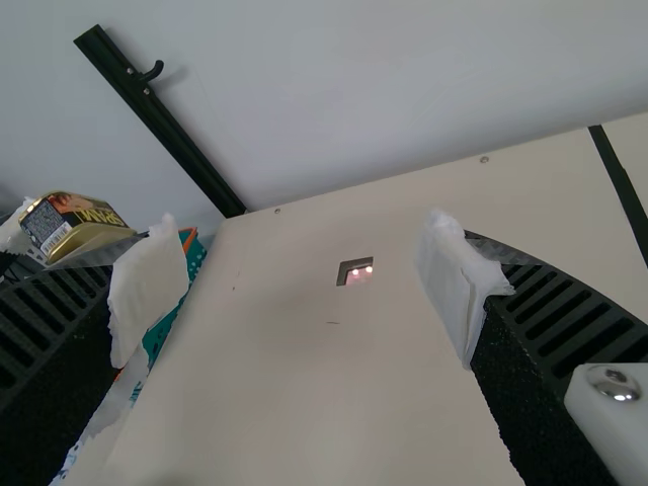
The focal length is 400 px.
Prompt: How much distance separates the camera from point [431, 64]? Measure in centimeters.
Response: 66 cm.

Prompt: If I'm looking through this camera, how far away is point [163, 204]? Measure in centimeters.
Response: 105 cm.

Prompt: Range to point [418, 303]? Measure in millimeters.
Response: 568 mm.

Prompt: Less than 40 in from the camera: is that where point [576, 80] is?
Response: Yes.

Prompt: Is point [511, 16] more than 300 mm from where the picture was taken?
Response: Yes.

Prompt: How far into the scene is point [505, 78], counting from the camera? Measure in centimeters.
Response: 65 cm.

